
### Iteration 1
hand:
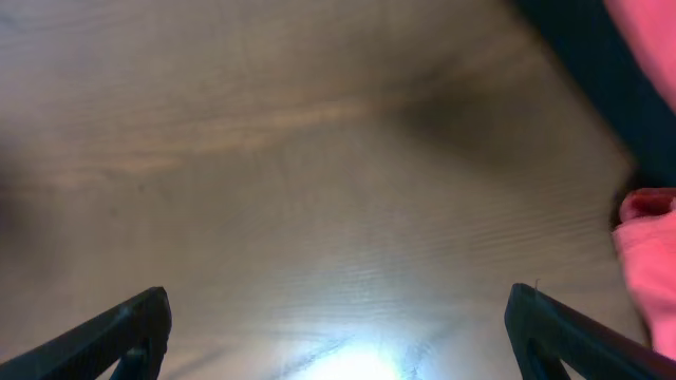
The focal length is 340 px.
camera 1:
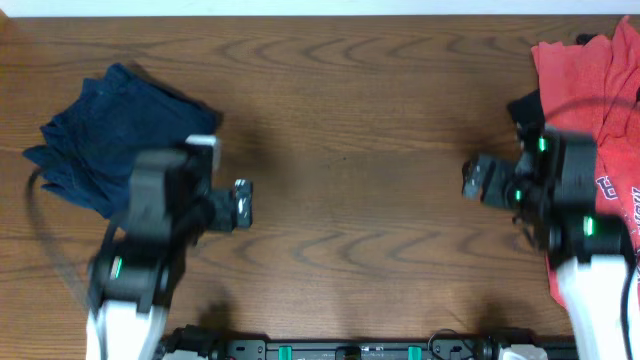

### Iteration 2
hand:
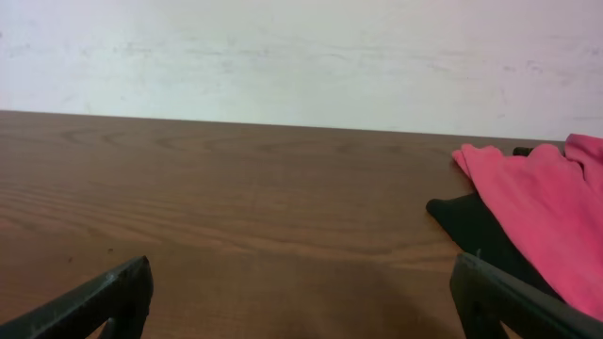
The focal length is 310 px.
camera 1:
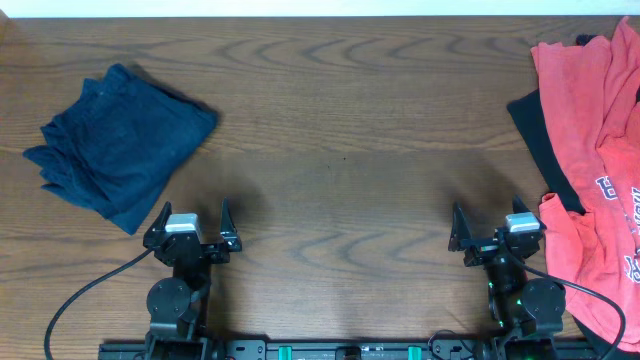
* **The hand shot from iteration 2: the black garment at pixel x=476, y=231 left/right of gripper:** Right
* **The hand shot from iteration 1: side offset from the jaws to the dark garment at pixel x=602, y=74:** Right by 20.0 centimetres
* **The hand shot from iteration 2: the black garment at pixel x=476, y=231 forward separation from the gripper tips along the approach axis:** 21.4 centimetres
